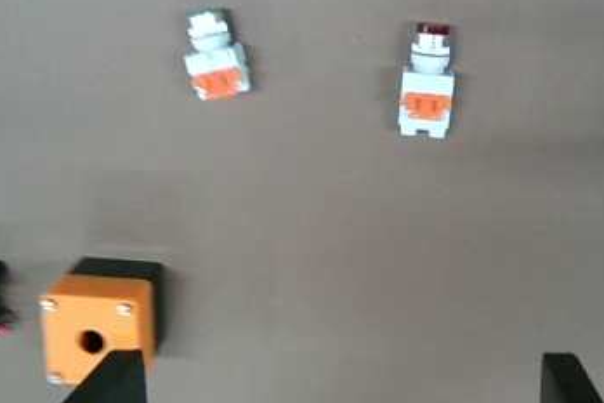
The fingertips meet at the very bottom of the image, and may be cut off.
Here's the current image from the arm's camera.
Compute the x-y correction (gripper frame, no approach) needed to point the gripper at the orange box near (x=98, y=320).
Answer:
207 millimeters to the left; 106 millimeters down.
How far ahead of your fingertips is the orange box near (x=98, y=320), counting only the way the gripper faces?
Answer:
332 millimeters.
